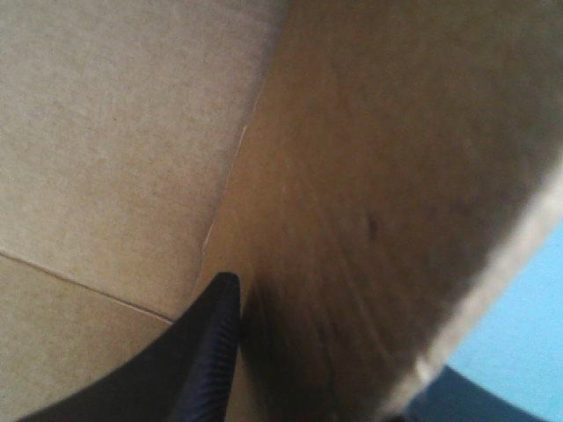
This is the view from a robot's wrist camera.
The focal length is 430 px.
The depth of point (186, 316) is 9.3 cm.
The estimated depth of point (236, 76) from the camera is 20.2 cm.
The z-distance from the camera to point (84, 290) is 21.1 cm.
